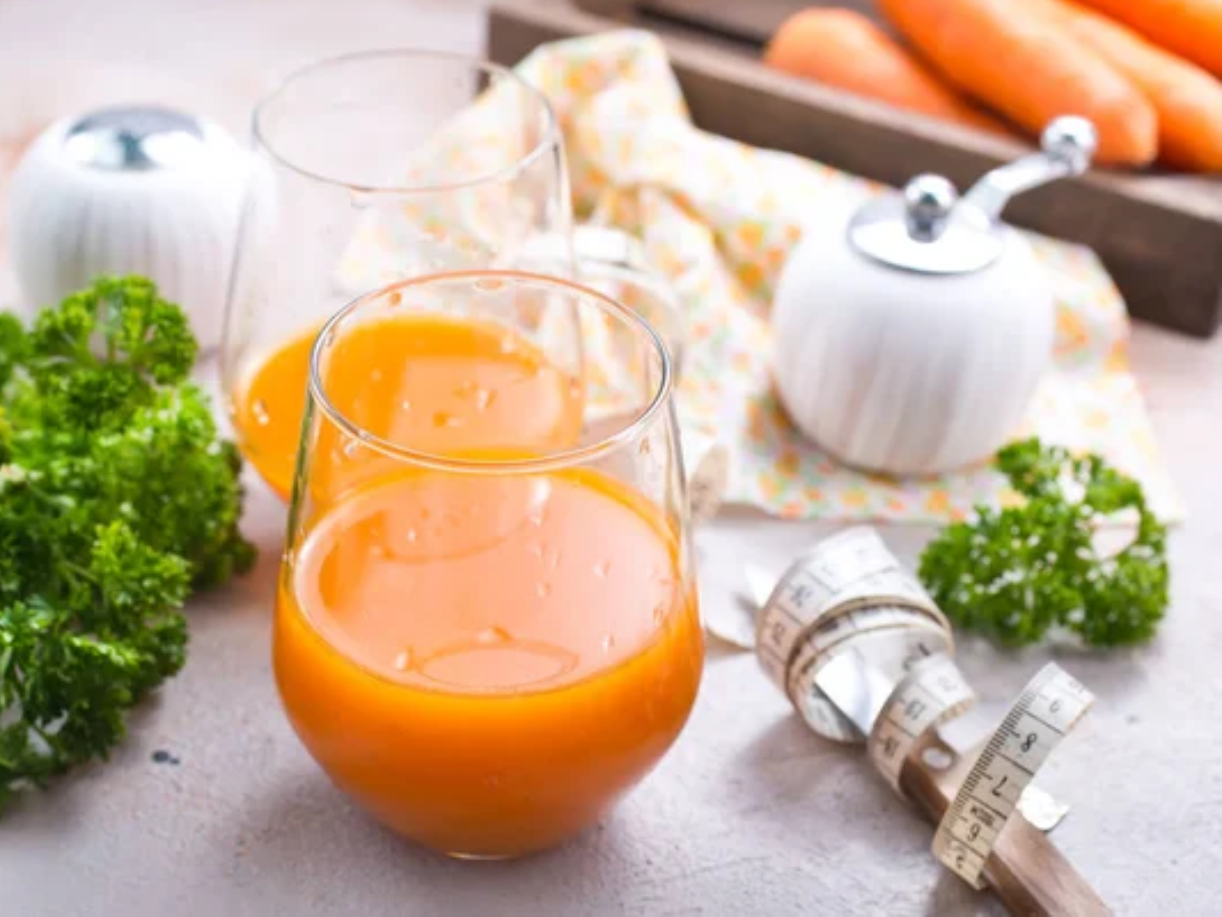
Would the fresh parsley bunch at column 1053, row 555 make it through a 10 centimeters-wide passage? True or false?

True.

Can you estimate how wide the glass of carrot juice at column 489, row 560 actually is?

About 8.4 centimeters across.

how far away is the glass of carrot juice at column 489, row 560 from the camera in this shot

Maybe 55.4 centimeters.

Give an estimate of the overall length of the glass of carrot juice at column 489, row 560.

11.9 centimeters.

